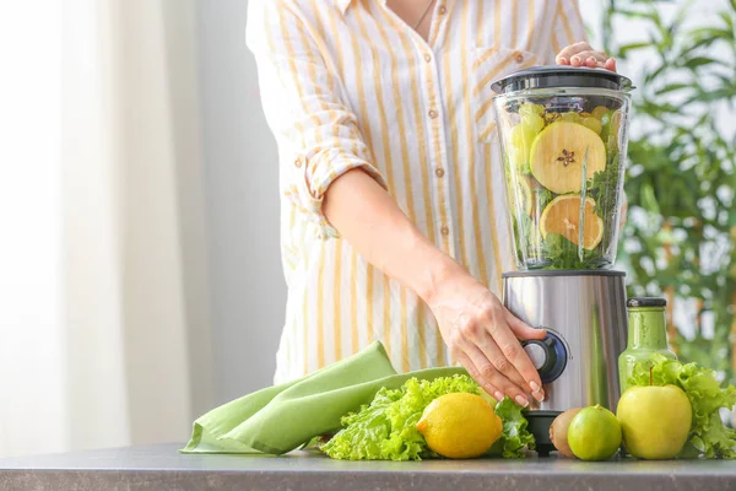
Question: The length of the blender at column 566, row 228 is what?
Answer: Approximately 0.41 metres

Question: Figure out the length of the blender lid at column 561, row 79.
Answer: Approximately 0.15 metres

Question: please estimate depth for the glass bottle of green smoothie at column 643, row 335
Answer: Approximately 1.58 metres

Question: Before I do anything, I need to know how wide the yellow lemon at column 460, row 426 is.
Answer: Approximately 0.06 metres

